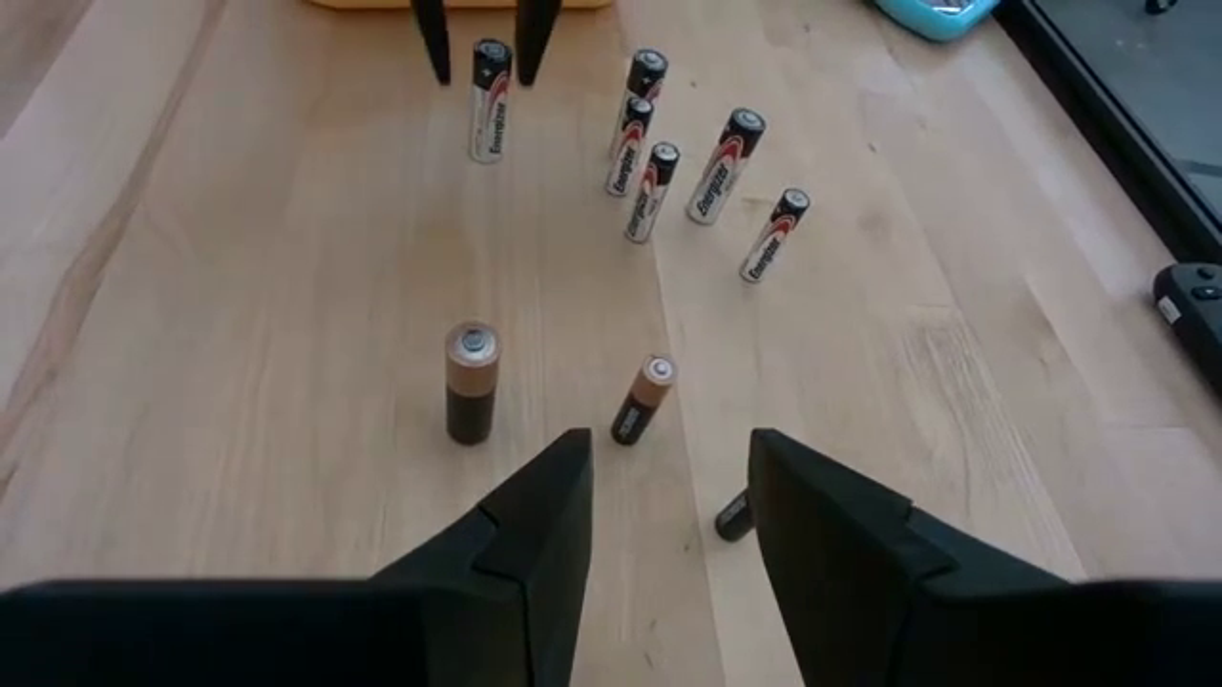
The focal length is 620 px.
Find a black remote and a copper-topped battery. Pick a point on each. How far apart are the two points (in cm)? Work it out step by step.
Black remote: pixel (1186, 283), depth ≈ 28.9 cm
Copper-topped battery: pixel (472, 344), depth ≈ 15.3 cm
Gap in the image plane ≈ 30.6 cm
Depth gap = 28.9 - 15.3 = 13.6 cm
Distance = sqrt(gap in the image plane^2 + depth gap^2) = sqrt(30.6^2 + 13.6^2) = 33.5 cm
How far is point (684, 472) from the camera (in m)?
0.20
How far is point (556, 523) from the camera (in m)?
0.07
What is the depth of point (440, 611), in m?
0.04
